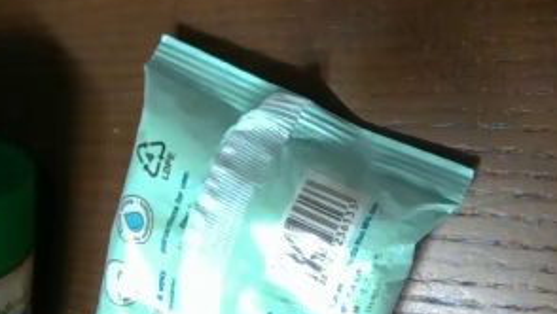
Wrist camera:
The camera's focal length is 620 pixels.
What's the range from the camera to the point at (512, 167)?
~13.4 centimetres.
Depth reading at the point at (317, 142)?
~14.5 centimetres.
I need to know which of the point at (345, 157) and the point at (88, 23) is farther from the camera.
The point at (88, 23).
